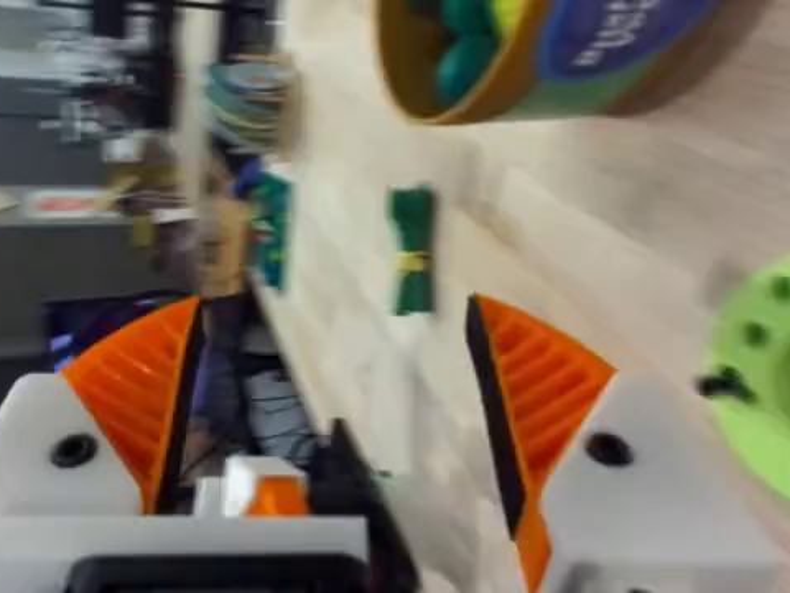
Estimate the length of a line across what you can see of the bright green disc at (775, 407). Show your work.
Real size: about 7.7 cm
Edges: (775, 266), (775, 488)
Size in pixels = 488 - 266 = 222 px
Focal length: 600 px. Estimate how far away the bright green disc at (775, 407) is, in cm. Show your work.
Depth = focal length * real size / size in pixels = 600 * 7.7 / 222 = 20.8 cm
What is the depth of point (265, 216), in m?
0.880
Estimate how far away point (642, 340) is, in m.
0.284
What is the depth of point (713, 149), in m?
0.250
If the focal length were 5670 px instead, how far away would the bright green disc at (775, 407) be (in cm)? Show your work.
Depth = focal length * real size / size in pixels = 5670 * 7.7 / 222 = 196.7 cm
